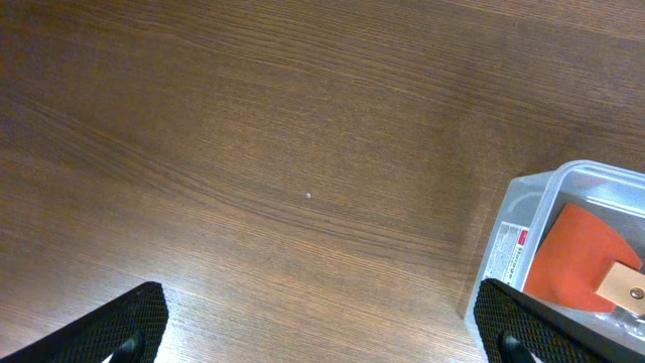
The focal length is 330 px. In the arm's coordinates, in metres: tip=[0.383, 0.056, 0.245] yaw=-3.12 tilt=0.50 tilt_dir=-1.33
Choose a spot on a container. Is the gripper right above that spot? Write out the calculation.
Container: pixel (617, 193)
Spot straight below the gripper: (349, 221)
Offset right in the picture ~ 0.247 m
Offset up in the picture ~ 0.034 m
Picture right, in the arm's axes = (cos(yaw), sin(yaw)) = (cos(-3.12), sin(-3.12)) = (-1.000, -0.022)
Picture up, in the arm's axes = (-sin(yaw), cos(yaw)) = (0.022, -1.000)
Move = offset right * picture right + offset up * picture up = 0.247 * (-1.000, -0.022) + 0.034 * (0.022, -1.000) = (-0.246, -0.039) m
New position = tip + move = (0.383, 0.056) + (-0.246, -0.039) = (0.137, 0.017) m
Length of the move = sqrt((-0.246)**2 + (-0.039)**2) = 0.249 m
Lined up (within 0.02 m)? 0.249 >= 0.02, so no
